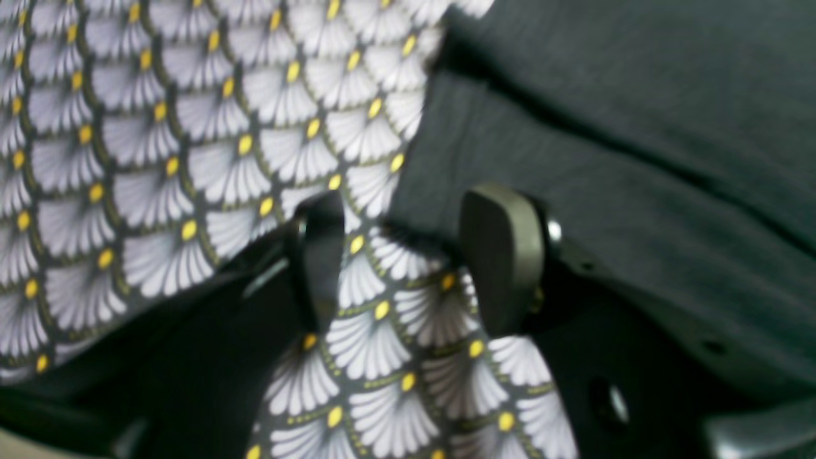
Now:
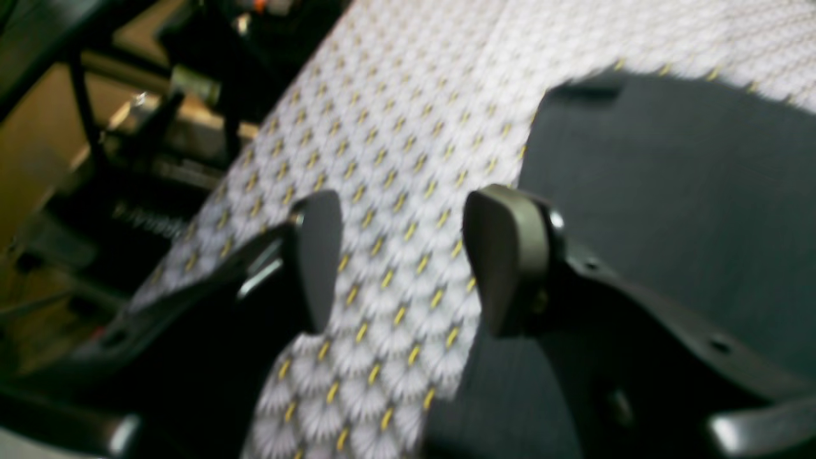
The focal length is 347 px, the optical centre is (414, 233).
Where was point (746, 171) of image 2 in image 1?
[755, 173]
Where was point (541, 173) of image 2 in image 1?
[458, 136]
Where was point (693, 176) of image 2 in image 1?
[687, 172]
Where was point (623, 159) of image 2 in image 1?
[593, 127]
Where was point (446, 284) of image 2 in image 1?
hidden
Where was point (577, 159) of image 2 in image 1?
[521, 118]
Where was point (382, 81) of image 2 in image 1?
out of view
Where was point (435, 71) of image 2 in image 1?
out of view
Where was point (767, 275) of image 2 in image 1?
[759, 349]
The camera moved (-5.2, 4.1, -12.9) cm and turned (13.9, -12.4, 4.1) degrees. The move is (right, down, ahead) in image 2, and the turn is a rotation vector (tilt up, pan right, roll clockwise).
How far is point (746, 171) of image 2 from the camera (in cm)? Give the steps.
In image 1: (755, 173)
Lens distortion: small
Without the rotation = (755, 173) rotated by (-13.9, 12.4, -4.1) degrees = (928, 219)
Parallax in x = 928 - 746 = 182 px
Pixels from centre = 928 - 414 = 514 px
Depth = (focal length * move right - pixels from centre * move ahead) / parallax = (347 * (-5.2) - 514 * (-12.9)) / 182 = (-1804.4 - (-6630.6)) / 182 = 4826.2 / 182 = 26.5 cm
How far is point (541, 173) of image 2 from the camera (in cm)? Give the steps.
In image 1: (458, 136)
Lens distortion: small
Without the rotation = (458, 136) rotated by (-13.9, 12.4, -4.1) degrees = (530, 215)
Parallax in y = 215 - 173 = 42 px
Pixels from centre = 215 - 233 = -18 px
Depth = (focal length * move down - pixels from centre * move ahead) / parallax = (347 * 4.1 - (-18) * (-12.9)) / 42 = (1422.7 - 232.2) / 42 = 1190.5 / 42 = 28.3 cm
